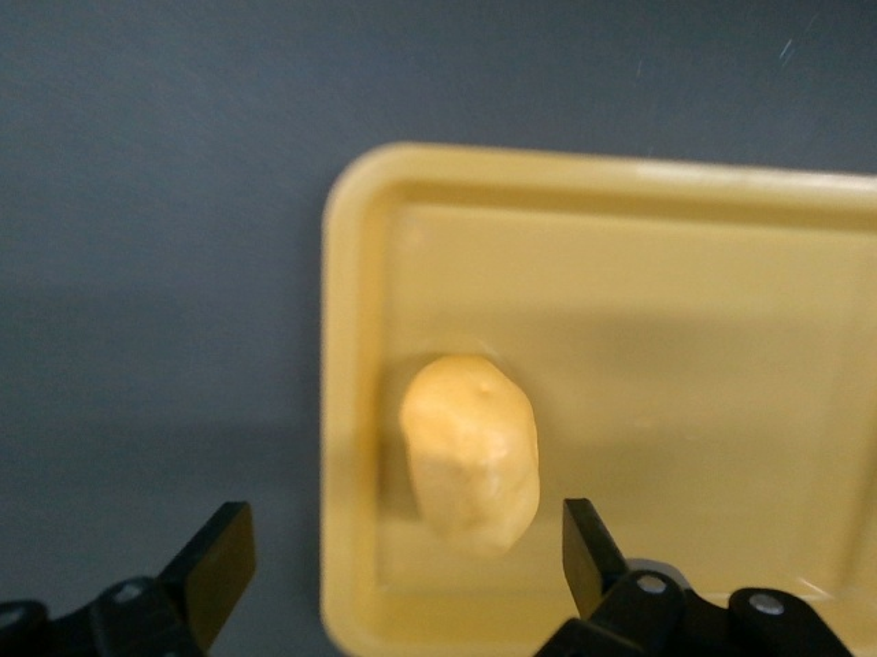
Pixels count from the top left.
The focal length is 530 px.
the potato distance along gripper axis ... 3 inches
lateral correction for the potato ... right
